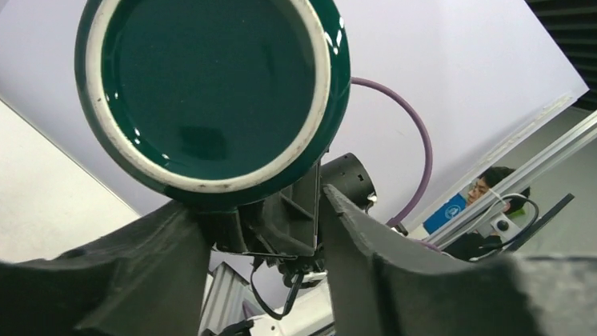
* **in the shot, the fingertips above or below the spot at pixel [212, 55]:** below
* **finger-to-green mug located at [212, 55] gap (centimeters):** 7.1
